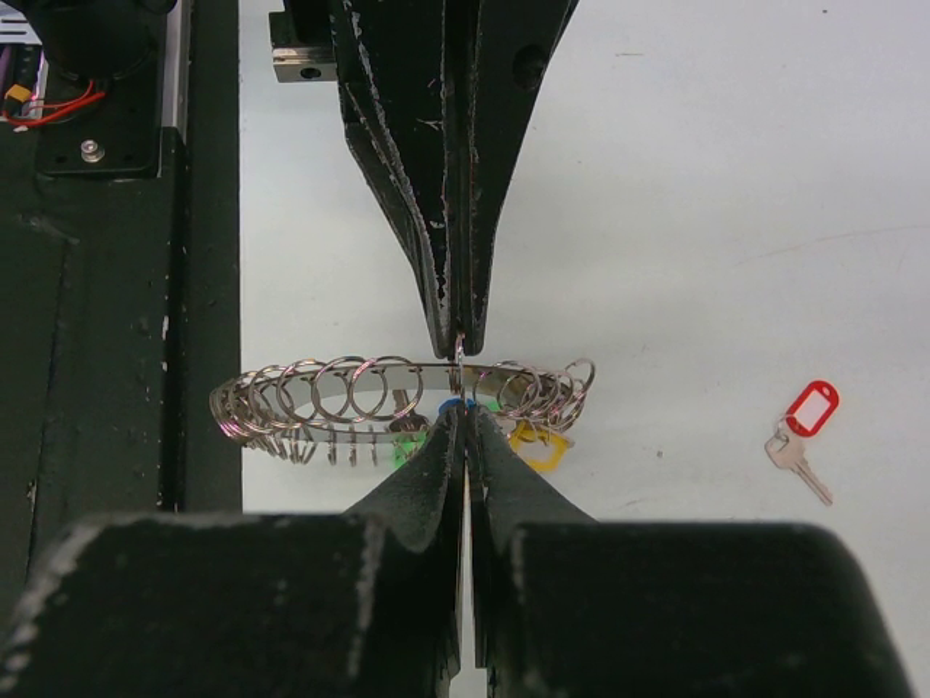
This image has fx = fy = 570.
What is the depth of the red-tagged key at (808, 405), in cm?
36.4
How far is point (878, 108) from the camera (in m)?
0.479
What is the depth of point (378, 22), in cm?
11.0
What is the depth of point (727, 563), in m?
0.033
